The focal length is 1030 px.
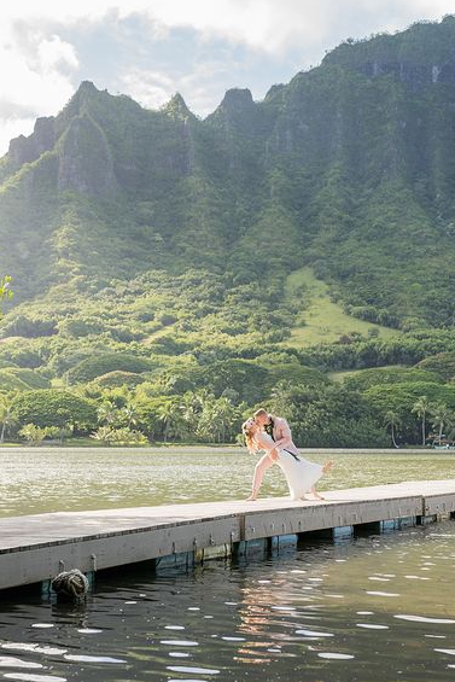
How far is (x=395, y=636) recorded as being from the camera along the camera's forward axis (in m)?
11.0

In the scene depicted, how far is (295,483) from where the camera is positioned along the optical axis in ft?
72.7

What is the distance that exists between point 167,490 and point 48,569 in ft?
97.1

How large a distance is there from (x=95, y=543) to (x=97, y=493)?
2680cm

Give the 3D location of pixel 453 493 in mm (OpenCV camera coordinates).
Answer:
(6075, 4095, 27682)

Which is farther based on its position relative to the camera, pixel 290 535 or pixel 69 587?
pixel 290 535

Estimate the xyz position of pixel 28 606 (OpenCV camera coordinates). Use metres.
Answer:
(-2.54, 3.38, 13.25)

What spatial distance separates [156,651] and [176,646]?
0.34 m

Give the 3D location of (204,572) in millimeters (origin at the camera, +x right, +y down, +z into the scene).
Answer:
(-378, 3838, 17148)

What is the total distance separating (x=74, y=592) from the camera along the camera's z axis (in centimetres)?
1358

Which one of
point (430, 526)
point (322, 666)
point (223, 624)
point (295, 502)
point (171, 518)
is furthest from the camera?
point (430, 526)

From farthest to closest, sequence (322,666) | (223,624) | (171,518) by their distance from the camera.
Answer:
(171,518)
(223,624)
(322,666)

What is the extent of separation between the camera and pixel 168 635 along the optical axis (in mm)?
11269

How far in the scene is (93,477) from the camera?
5923 cm

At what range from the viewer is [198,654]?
1015 centimetres

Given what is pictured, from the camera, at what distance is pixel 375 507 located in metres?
23.8

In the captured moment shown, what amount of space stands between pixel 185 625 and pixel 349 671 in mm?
3142

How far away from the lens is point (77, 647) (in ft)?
34.8

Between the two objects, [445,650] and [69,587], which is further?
[69,587]

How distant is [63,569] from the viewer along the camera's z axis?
47.2 ft

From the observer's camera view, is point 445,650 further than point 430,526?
No

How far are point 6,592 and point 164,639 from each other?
12.0ft

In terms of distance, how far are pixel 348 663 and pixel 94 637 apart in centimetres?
299
